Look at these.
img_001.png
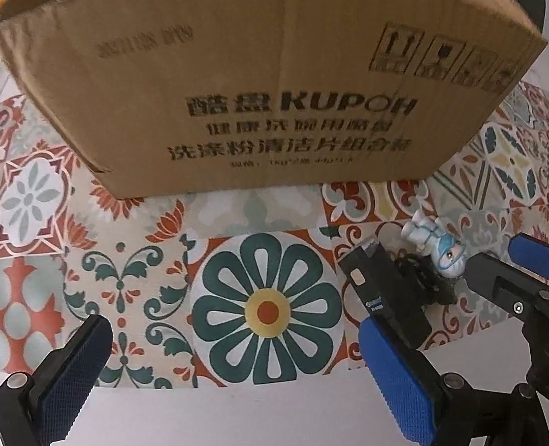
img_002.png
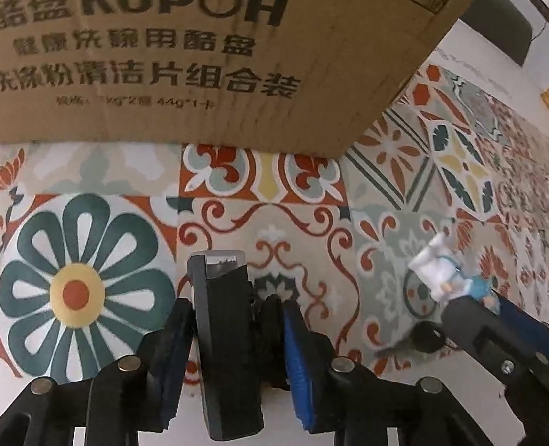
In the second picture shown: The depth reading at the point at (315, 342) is 9.1 centimetres.
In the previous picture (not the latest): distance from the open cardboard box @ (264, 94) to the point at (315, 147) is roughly 5.2 centimetres
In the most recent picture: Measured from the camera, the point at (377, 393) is 6.7 centimetres away.
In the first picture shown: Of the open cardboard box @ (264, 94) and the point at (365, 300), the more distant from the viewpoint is the point at (365, 300).
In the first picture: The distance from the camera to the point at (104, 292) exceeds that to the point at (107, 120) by 5.6 centimetres.
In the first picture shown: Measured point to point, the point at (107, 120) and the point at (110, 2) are 6.2 centimetres apart.
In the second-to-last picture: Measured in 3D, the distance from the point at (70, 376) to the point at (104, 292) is 11.6 centimetres.
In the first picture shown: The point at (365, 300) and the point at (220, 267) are 9.1 centimetres apart.
